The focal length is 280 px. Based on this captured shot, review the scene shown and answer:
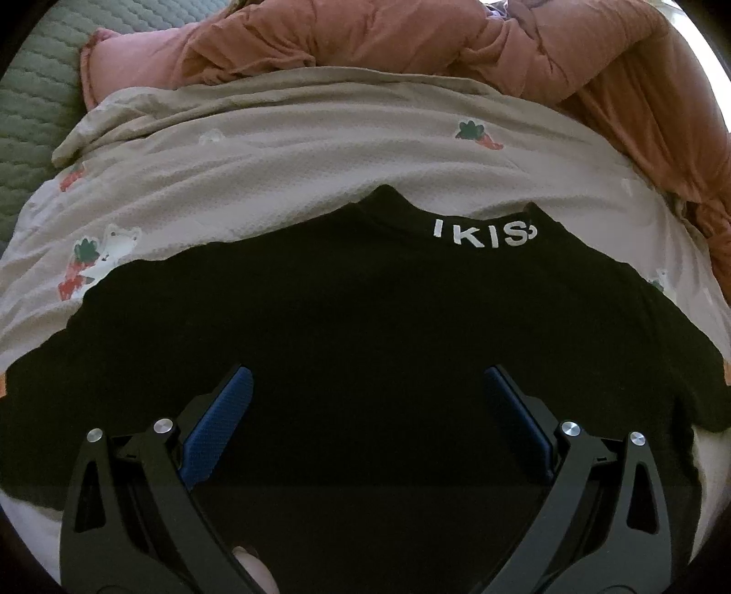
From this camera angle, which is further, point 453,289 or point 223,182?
point 223,182

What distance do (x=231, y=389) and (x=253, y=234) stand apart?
11.6cm

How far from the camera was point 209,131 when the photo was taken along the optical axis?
0.848ft

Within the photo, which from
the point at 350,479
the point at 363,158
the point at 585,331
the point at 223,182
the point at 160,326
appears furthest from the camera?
the point at 363,158

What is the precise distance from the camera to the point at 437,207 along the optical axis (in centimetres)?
19.8

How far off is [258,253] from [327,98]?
0.263 meters

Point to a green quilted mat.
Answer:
[32, 92]

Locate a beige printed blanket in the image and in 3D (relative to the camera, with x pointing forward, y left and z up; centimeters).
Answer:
[273, 151], at (22.1, 8.2, 12.6)

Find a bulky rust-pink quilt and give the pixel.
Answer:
(411, 41)

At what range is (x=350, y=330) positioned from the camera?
5.37 inches

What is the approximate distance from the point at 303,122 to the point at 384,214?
0.177 m

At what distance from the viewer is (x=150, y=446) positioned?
0.174 ft

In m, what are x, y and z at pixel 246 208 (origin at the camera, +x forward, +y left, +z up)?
(0.190, 0.088, 0.062)

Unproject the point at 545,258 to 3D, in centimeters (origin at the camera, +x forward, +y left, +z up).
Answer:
(17.4, -13.2, 2.4)

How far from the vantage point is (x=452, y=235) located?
0.584 feet

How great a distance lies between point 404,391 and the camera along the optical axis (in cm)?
12.0

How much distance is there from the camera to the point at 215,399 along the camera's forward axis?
8.3cm

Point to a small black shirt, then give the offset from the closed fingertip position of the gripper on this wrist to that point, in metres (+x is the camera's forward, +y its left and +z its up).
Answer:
[365,320], offset (0.010, -0.001, 0.021)

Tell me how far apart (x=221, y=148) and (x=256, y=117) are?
0.070 meters

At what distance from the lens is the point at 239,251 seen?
0.159 metres

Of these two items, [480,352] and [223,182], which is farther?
[223,182]
